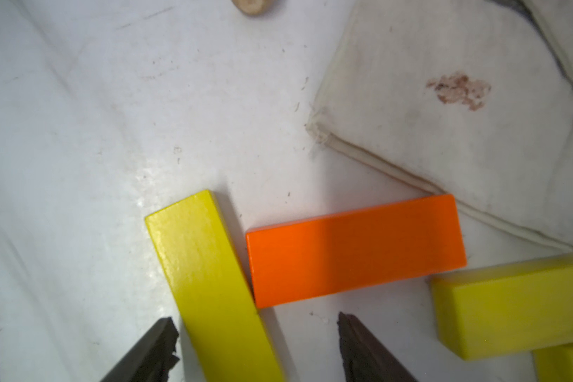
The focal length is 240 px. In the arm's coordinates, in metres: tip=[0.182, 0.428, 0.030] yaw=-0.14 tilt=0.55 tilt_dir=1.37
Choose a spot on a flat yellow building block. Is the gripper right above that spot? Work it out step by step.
Flat yellow building block: pixel (213, 292)
Where the gripper would land: (256, 329)
Offset right in the picture ≈ -0.017 m
Offset up in the picture ≈ 0.014 m
Picture right, in the arm's axes = (cos(yaw), sin(yaw)) = (cos(-0.14), sin(-0.14)) = (0.990, -0.140)
Picture up, in the arm's axes = (-sin(yaw), cos(yaw)) = (0.140, 0.990)
Move = offset right × picture right + offset up × picture up = -0.017 × (0.990, -0.140) + 0.014 × (0.140, 0.990) = (-0.015, 0.016) m
Target = tip + move = (0.182, 0.428) + (-0.015, 0.016) = (0.167, 0.444) m
Distance to move = √((-0.015)² + 0.016²) = 0.022 m
Lined up (within 0.02 m)? 0.022 ≥ 0.02, so no
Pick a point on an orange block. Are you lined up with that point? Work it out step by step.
Orange block: pixel (355, 248)
Where the gripper would land: (256, 329)
Offset right in the picture ≈ 0.041 m
Offset up in the picture ≈ 0.031 m
Picture right, in the arm's axes = (cos(yaw), sin(yaw)) = (cos(-0.14), sin(-0.14)) = (0.990, -0.140)
Picture up, in the arm's axes = (-sin(yaw), cos(yaw)) = (0.140, 0.990)
Move = offset right × picture right + offset up × picture up = 0.041 × (0.990, -0.140) + 0.031 × (0.140, 0.990) = (0.045, 0.025) m
Target = tip + move = (0.182, 0.428) + (0.045, 0.025) = (0.227, 0.453) m
Distance to move = √(0.045² + 0.025²) = 0.051 m
Lined up (within 0.02 m)? 0.051 ≥ 0.02, so no
